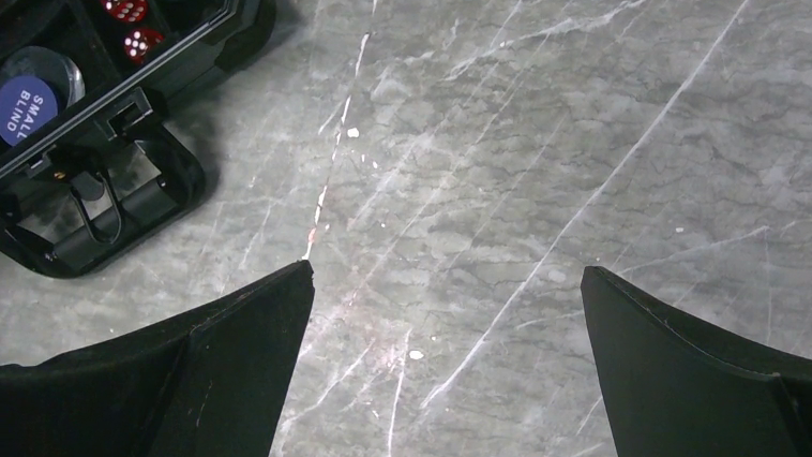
Query: If we only count the gripper's forward direction, how far is the black handle from the fingertips (cm)?
Result: 11
Query: What's the spacing between the jaw tips and the blue disc at pixel (29, 109) (cm)?
Result: 32
Query: State whether the black handle appears left or right of the gripper.
Result: left
